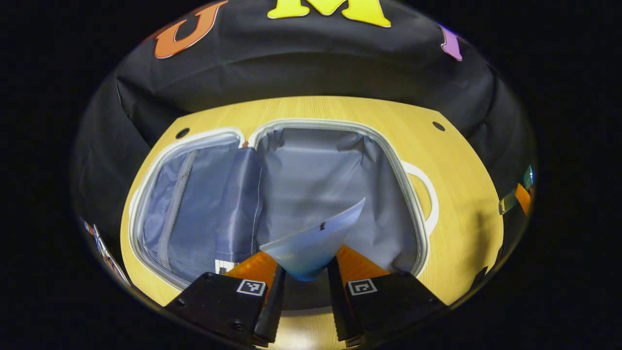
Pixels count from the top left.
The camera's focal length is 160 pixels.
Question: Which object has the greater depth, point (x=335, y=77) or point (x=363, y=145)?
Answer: point (x=335, y=77)

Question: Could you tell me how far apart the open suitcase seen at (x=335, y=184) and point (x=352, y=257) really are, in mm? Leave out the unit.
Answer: 142

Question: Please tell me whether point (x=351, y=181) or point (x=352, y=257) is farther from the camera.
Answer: point (x=351, y=181)

